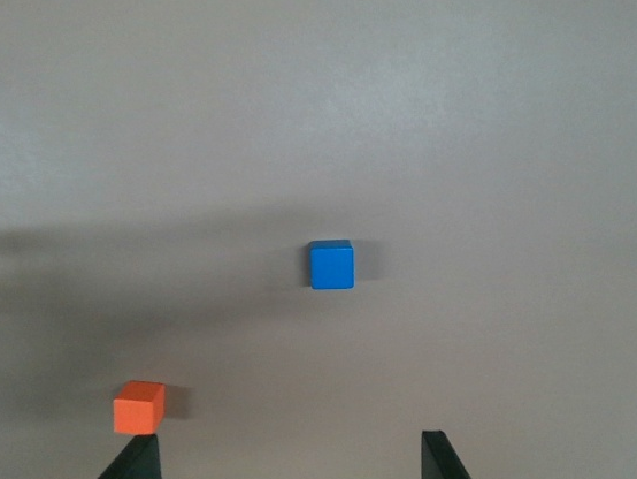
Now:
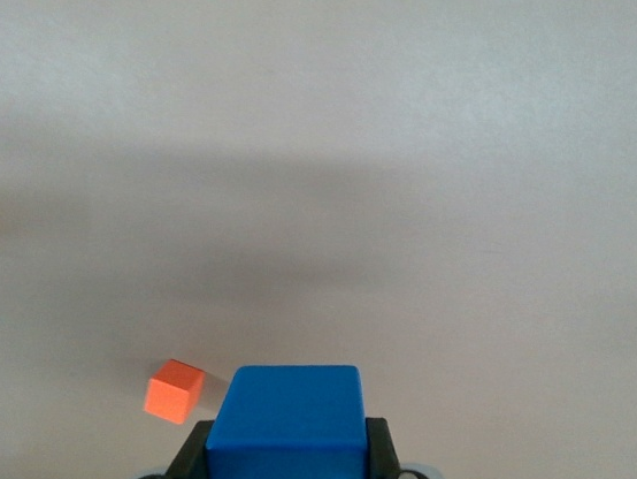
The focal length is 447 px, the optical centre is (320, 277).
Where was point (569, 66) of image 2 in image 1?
[397, 53]
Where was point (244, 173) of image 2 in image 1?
[157, 195]
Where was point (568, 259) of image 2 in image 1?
[442, 206]
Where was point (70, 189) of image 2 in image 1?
[0, 246]
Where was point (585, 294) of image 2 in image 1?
[463, 231]
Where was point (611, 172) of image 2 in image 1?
[453, 128]
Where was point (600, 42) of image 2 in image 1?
[414, 31]
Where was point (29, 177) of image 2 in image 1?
out of view
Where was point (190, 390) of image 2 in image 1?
[153, 401]
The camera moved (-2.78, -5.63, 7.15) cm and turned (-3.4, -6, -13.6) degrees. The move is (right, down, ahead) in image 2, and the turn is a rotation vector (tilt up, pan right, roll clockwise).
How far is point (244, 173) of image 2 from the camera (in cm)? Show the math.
Match in image 1: (157, 195)
Lens distortion: small
Corrected for the turn = (157, 195) rotated by (3.4, 6, 13.6) degrees = (232, 140)
Shift in y = 140 - 173 = -33 px
Pixels from centre = 140 - 277 = -137 px
Depth = (focal length * move down - pixels from centre * move ahead) / shift = (447 * (-5.63) - (-137) * 7.15) / (-33) = (-2516.61 - (-979.55)) / (-33) = -1537.06 / (-33) = 46.6 cm
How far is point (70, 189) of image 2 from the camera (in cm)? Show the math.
Match in image 1: (0, 246)
Lens distortion: small
Corrected for the turn = (0, 246) rotated by (3.4, 6, 13.6) degrees = (81, 157)
Shift in y = 157 - 189 = -32 px
Pixels from centre = 157 - 277 = -120 px
Depth = (focal length * move down - pixels from centre * move ahead) / shift = (447 * (-5.63) - (-120) * 7.15) / (-32) = (-2516.61 - (-858)) / (-32) = -1658.61 / (-32) = 51.8 cm
